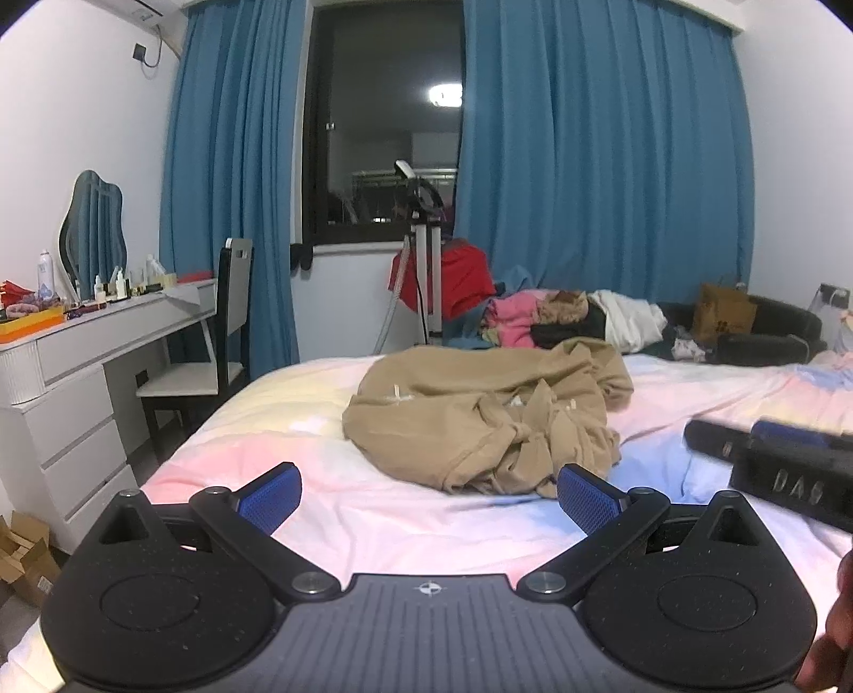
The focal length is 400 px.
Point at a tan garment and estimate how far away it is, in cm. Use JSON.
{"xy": [448, 419], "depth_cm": 48.2}
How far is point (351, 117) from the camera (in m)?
1.684
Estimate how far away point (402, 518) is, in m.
0.359
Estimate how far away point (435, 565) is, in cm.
30.1
